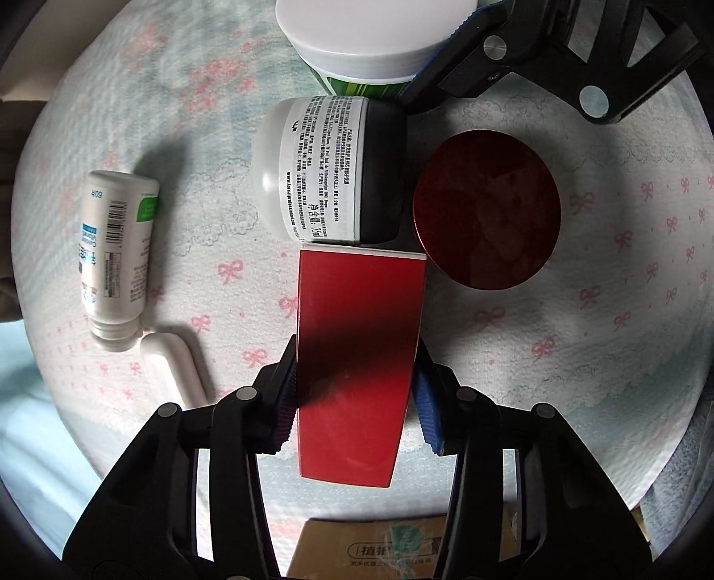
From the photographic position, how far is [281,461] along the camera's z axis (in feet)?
0.487

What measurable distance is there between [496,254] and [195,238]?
0.136 meters

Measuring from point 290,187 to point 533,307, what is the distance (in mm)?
115

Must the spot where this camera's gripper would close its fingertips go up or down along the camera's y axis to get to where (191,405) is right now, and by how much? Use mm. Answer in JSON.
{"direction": "down", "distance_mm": 46}

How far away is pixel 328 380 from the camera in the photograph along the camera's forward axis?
0.086m

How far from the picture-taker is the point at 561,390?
112 mm

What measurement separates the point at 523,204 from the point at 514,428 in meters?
0.067

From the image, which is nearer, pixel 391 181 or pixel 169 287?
pixel 391 181

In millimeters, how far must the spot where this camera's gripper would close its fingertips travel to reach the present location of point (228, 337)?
69

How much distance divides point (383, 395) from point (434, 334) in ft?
0.147

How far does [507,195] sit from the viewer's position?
72 millimetres

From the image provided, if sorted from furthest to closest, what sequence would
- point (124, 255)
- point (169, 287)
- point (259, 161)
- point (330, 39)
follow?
point (169, 287) > point (124, 255) > point (259, 161) > point (330, 39)

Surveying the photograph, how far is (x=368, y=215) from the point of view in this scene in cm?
7.9

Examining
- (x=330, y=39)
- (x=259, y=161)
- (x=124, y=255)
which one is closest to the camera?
(x=330, y=39)

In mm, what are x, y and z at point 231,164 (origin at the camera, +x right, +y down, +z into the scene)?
(-61, -52, 116)

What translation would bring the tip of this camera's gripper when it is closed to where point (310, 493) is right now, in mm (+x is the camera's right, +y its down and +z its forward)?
(-34, 128, 22)

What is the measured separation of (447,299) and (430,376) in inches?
1.65

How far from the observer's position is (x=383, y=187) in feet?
0.250

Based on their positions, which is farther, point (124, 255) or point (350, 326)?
point (124, 255)

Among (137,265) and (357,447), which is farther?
(137,265)

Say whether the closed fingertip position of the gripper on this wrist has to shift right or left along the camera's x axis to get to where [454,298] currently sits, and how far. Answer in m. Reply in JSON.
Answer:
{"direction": "right", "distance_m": 0.043}

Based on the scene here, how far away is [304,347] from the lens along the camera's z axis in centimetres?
8.5

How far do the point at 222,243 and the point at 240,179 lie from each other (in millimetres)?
33

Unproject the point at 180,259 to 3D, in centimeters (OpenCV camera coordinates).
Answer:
(-9.7, -0.8, 12.9)

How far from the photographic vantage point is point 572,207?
9.6 centimetres

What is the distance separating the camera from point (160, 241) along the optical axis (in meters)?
0.128

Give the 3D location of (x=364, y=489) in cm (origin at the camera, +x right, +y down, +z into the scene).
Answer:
(0.5, 14.9, 14.6)
